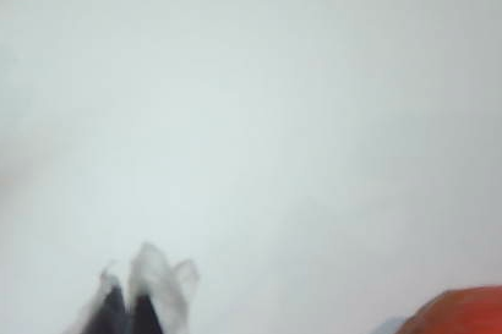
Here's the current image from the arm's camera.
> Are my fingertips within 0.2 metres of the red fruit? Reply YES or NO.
YES
